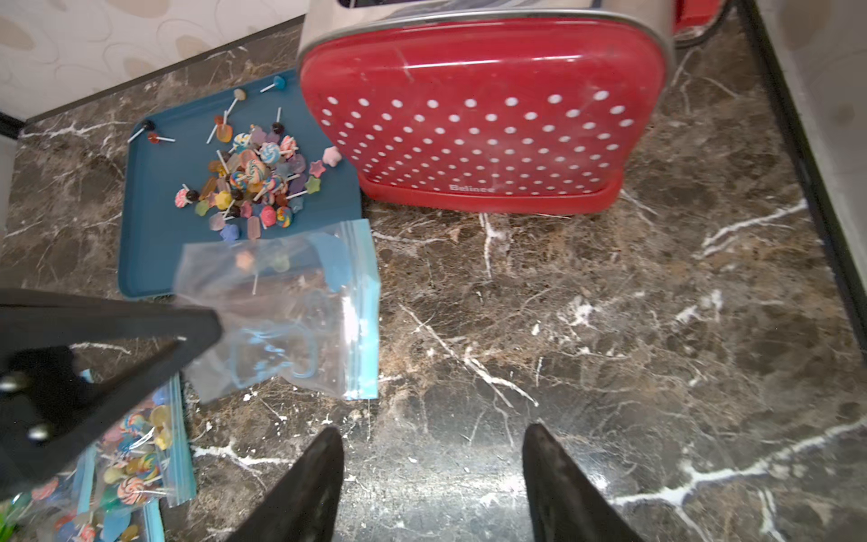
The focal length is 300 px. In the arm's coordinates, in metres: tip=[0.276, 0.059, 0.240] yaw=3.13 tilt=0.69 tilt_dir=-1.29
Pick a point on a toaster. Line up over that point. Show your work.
Toaster: pixel (483, 106)
Going straight down, the gripper lands at: (484, 366)
Offset right in the picture ≈ 0.014 m
Offset up in the picture ≈ 0.158 m
Picture right, in the arm's axes = (cos(yaw), sin(yaw)) = (cos(3.13), sin(3.13)) = (-1.000, 0.012)
Picture up, in the arm's axes = (-sin(yaw), cos(yaw)) = (-0.012, -1.000)
Move = offset right × picture right + offset up × picture up = 0.014 × (-1.000, 0.012) + 0.158 × (-0.012, -1.000) = (-0.016, -0.158) m
New position = tip + move = (0.276, 0.059) + (-0.016, -0.158) = (0.260, -0.099) m
Distance to move = √((-0.016)² + (-0.158)²) = 0.159 m
Already lined up (within 0.02 m)? 0.159 ≥ 0.02, so no
